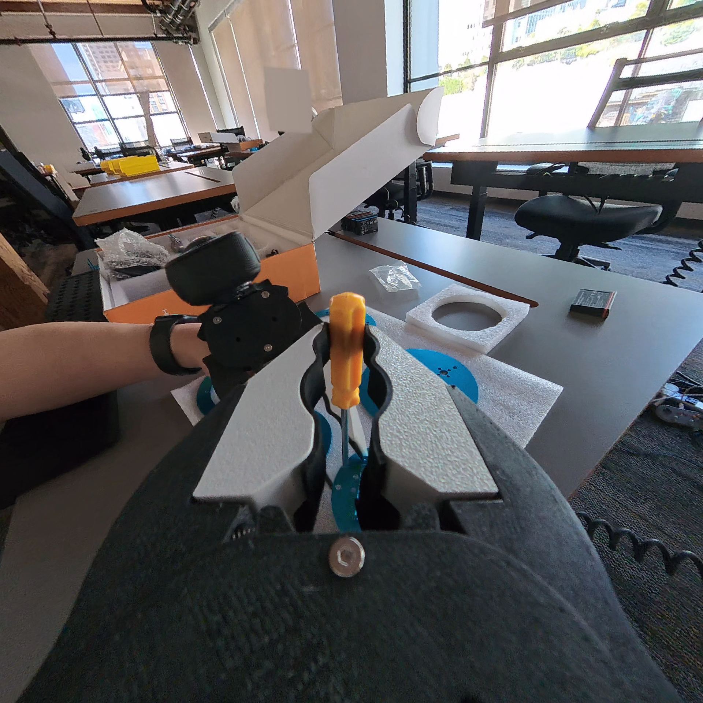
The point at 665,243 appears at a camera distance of 2.02 metres.
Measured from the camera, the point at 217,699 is 0.04 metres away.
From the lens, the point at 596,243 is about 1.32 metres away.
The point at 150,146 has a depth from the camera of 3.10 metres.
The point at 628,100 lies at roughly 2.28 metres from the camera.
